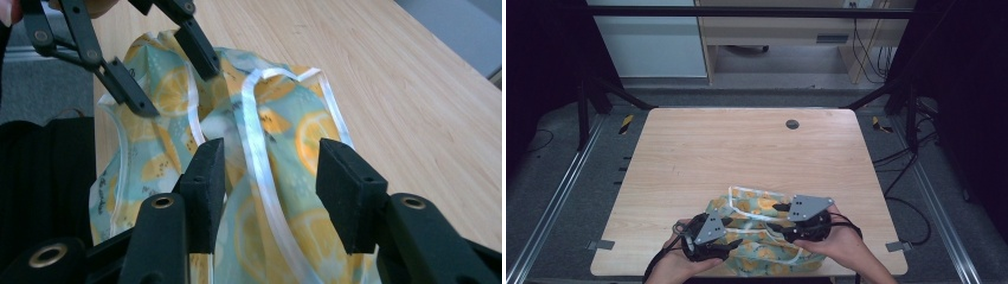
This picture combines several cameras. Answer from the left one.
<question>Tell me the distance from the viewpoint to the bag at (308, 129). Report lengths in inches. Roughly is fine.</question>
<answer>6in.</answer>
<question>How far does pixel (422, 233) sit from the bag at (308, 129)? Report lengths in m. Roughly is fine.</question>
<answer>0.10m.</answer>
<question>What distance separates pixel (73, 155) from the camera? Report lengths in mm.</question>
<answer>295mm.</answer>
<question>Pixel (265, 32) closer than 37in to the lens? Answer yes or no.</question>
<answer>Yes.</answer>
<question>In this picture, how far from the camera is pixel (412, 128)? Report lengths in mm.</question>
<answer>329mm.</answer>
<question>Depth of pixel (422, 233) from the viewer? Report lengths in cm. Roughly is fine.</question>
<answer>6cm.</answer>
